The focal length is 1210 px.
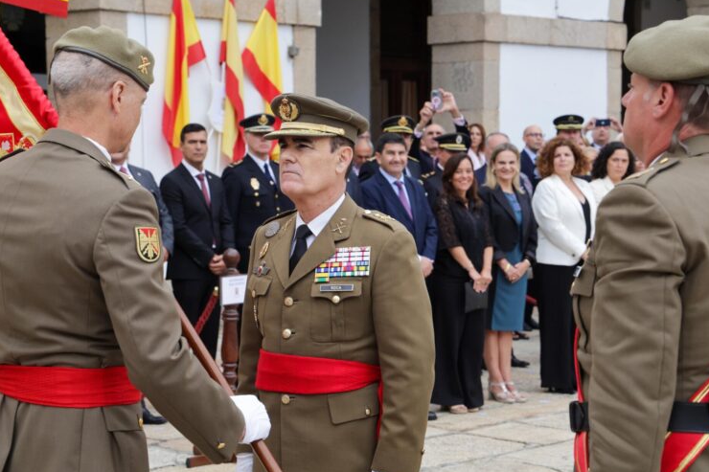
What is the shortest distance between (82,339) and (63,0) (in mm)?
2903

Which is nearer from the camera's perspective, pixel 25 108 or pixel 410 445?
pixel 410 445

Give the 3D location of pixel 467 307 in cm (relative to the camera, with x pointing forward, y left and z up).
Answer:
(813, -76, -48)

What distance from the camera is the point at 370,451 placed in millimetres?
3652

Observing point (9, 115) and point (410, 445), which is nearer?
point (410, 445)

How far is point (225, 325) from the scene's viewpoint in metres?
6.97

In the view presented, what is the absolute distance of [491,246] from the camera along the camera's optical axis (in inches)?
335

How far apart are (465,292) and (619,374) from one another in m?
5.54

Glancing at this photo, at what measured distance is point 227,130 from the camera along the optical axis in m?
10.7

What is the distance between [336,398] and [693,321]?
4.16 ft

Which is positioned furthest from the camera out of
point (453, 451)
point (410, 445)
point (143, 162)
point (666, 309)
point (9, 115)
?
point (143, 162)

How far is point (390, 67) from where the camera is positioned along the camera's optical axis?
17706mm

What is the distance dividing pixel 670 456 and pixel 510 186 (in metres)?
6.36

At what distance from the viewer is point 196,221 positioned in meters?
8.22

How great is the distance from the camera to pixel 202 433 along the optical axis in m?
2.97

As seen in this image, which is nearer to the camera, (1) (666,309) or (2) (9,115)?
(1) (666,309)

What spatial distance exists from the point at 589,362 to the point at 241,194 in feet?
19.5

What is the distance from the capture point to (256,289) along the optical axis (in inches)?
152

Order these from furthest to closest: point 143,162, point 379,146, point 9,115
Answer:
1. point 143,162
2. point 379,146
3. point 9,115

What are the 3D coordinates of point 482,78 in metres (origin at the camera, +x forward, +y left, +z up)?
(13.68, -1.44, 1.77)

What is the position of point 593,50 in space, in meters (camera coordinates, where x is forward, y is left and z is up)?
(14.99, -2.96, 2.30)

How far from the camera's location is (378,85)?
1731 cm

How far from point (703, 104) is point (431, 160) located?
776 centimetres
